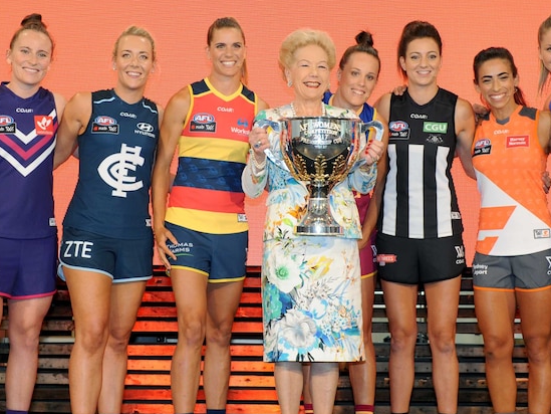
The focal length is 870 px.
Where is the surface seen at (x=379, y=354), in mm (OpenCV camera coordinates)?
(542, 765, 4549)

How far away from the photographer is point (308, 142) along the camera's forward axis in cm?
276

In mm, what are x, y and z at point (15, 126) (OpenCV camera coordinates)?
(-945, -294, 3139)

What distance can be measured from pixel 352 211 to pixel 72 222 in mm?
1009

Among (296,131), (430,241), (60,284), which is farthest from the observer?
(60,284)

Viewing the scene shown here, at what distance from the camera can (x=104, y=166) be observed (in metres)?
3.15

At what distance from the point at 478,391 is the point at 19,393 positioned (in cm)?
233

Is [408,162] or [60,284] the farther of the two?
[60,284]

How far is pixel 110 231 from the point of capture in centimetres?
311

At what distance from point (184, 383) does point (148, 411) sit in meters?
1.18

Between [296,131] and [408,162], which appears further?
[408,162]

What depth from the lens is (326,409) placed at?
2.94m

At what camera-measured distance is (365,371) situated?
3.46 m

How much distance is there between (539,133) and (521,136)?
76 millimetres

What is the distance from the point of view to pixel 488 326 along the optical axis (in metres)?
3.32

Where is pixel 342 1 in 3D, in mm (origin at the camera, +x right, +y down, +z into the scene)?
(365, -1117, 4754)

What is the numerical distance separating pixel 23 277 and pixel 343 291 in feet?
3.77

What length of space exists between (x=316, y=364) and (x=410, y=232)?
686 millimetres

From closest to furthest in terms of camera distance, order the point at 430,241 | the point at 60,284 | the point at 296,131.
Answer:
the point at 296,131, the point at 430,241, the point at 60,284

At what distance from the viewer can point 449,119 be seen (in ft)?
11.2

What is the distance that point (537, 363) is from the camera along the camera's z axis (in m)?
3.34

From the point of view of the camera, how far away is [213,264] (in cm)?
320
